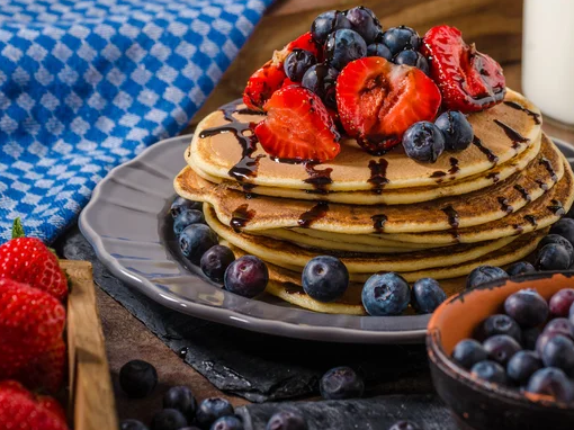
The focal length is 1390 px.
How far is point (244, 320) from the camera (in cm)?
42.6
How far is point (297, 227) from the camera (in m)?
0.45
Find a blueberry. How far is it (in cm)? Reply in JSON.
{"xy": [554, 384], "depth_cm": 34.3}
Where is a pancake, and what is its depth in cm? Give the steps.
Position in the image: (356, 161)
Edges: (187, 158), (538, 141)
Size in the image = √((538 - 187)² + (158 - 141)²) = 351 px
Real size ≈ 11.7 cm
Depth = focal length × real size / size in the image = 1390 × 11.7 / 351 = 46.3 cm
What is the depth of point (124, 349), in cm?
45.2
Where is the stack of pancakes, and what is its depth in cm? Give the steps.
Position in the image: (380, 202)
Edges: (181, 195), (573, 198)
Size in the image = √((573 - 181)² + (198 - 195)²) = 392 px
Real size ≈ 12.9 cm
Depth = focal length × real size / size in the image = 1390 × 12.9 / 392 = 45.7 cm
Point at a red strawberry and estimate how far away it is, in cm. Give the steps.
Position in the image: (383, 101)
Edges: (338, 107), (439, 95)
Size in the image = √((439 - 338)² + (107 - 95)²) = 102 px
Real size ≈ 3.3 cm
Depth = focal length × real size / size in the image = 1390 × 3.3 / 102 = 45.0 cm
